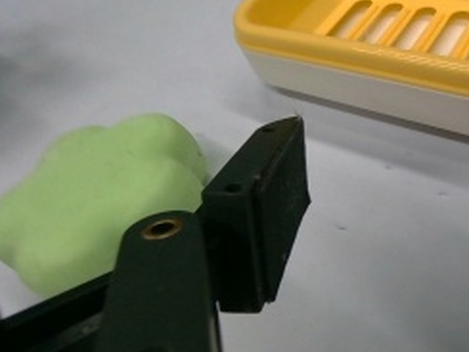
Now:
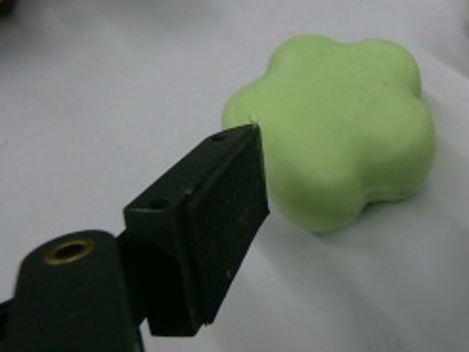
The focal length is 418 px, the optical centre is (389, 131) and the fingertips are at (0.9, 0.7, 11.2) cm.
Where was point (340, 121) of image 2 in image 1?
[80, 199]
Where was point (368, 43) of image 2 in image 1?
[129, 120]
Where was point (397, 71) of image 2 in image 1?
[147, 139]
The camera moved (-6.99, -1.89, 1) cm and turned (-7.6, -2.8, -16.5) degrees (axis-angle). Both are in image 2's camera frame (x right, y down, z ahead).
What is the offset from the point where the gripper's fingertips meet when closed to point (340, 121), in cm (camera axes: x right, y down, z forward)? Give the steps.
In image 1: (80, 199)
Lens distortion: small
Without the rotation = (80, 199) rotated by (7.6, 2.8, 16.5) degrees = (111, 58)
Shift in x = 111 - 340 = -229 px
Pixels from centre = 111 - 389 = -278 px
Depth = (focal length · move right - pixels from centre · move ahead) / shift = (418 · (-6.99) - (-278) · 1) / (-229) = (-2921.82 - (-278)) / (-229) = -2643.82 / (-229) = 11.5 cm
Right of the camera = (x - centre x) · depth / focal length = (340 - 389) · 11.5 / 418 = -1.3 cm
Down from the camera = (y - centre y) · depth / focal length = (121 - 131) · 11.5 / 418 = -0.3 cm
From the fingertips = (right, down, depth) - fingertips = (-1.3, -0.3, 11.5) - (0.9, 0.7, 11.2) = (-2.2, -1.0, 0.3) cm
If I closed now, would that point be between the fingertips? maybe
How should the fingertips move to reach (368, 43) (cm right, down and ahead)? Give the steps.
In image 1: (129, 120)
Lens distortion: small
Without the rotation = (129, 120) rotated by (7.6, 2.8, 16.5) degrees = (172, -5)
Shift in x = 172 - 368 = -196 px
Pixels from centre = 172 - 389 = -217 px
Depth = (focal length · move right - pixels from centre · move ahead) / shift = (418 · (-6.99) - (-217) · 1) / (-196) = (-2921.82 - (-217)) / (-196) = -2704.82 / (-196) = 13.8 cm
Right of the camera = (x - centre x) · depth / focal length = (368 - 389) · 13.8 / 418 = -0.7 cm
Down from the camera = (y - centre y) · depth / focal length = (43 - 131) · 13.8 / 418 = -2.9 cm
From the fingertips = (right, down, depth) - fingertips = (-0.7, -2.9, 13.8) - (0.9, 0.7, 11.2) = (-1.6, -3.6, 2.6) cm
If I closed now, would that point be between the fingertips? no
